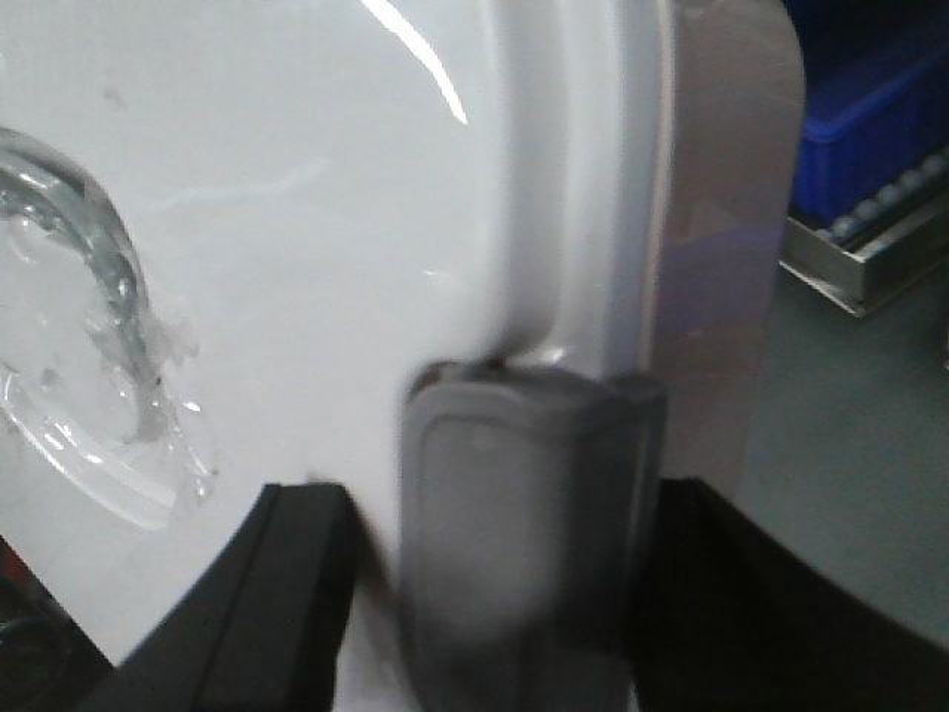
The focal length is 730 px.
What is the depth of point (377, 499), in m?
0.104
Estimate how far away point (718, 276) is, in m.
0.090
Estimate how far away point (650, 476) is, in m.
0.085
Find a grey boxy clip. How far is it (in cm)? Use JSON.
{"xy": [531, 463], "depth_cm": 7.9}
